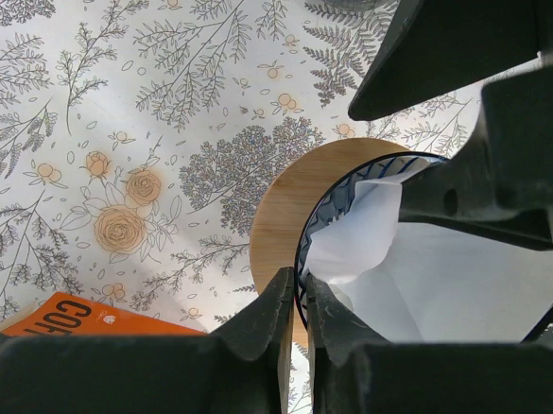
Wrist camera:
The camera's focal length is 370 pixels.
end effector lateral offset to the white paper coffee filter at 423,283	Right: 55 mm
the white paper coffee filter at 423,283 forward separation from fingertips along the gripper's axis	7 mm
